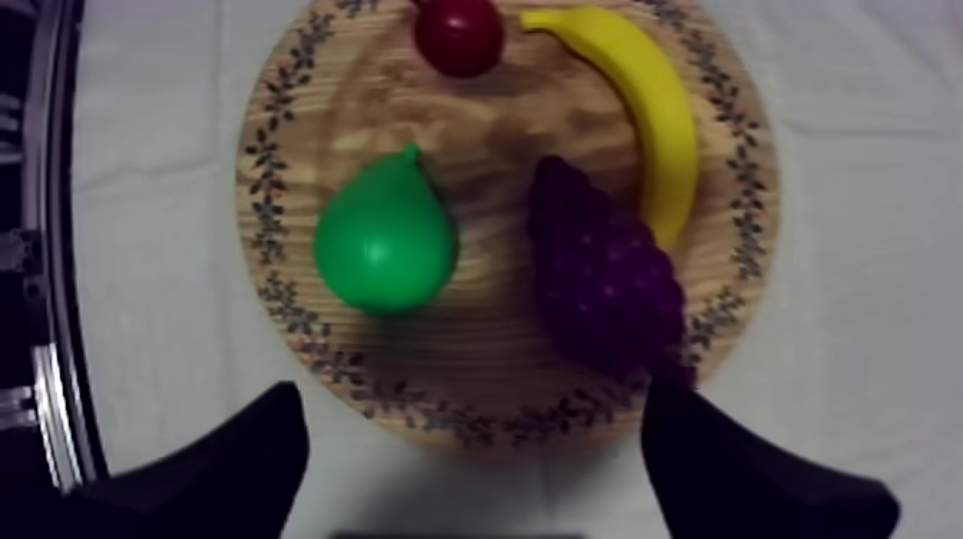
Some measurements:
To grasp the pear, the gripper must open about 63 mm.
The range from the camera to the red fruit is 259 mm.
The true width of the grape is 61 mm.
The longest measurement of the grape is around 111 mm.
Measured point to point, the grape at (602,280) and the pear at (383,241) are 96 mm apart.
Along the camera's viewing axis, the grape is 244 mm out.
